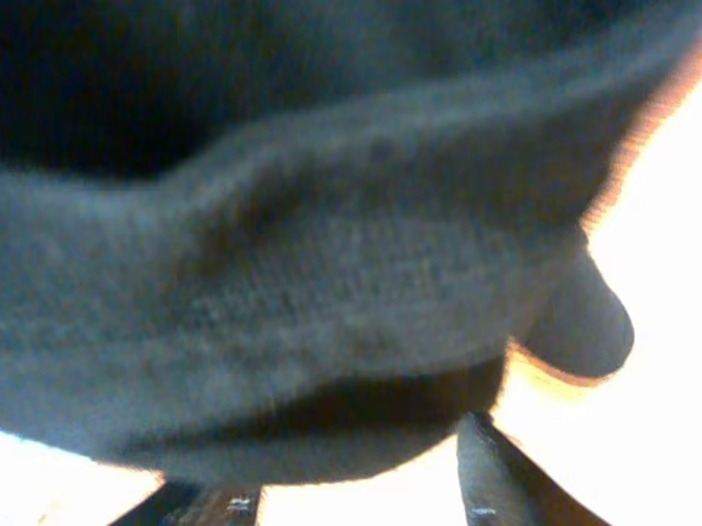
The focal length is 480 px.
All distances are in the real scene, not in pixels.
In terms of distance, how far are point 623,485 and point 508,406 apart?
0.058 meters

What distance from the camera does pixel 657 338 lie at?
0.223 metres

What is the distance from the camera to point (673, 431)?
205 millimetres

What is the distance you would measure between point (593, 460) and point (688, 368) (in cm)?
6.1

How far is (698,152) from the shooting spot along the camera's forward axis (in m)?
0.252

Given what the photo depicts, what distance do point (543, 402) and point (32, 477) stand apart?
1.164 feet

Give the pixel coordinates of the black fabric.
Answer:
(262, 263)

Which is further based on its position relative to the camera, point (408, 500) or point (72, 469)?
point (72, 469)

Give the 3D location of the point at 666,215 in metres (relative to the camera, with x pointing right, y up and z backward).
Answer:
(0.167, 0.025, -0.245)

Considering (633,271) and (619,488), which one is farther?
(633,271)

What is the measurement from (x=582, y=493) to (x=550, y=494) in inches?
7.23

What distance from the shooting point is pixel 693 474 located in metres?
0.196

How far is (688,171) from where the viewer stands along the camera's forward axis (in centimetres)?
25.0

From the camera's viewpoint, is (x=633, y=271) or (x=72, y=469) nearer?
(x=633, y=271)

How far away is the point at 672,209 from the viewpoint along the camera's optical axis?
0.804 ft

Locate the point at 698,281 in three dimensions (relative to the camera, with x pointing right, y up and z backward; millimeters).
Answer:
(169, -9, -226)

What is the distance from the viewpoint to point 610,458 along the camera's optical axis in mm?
211

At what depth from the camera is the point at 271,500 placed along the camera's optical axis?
0.874 ft
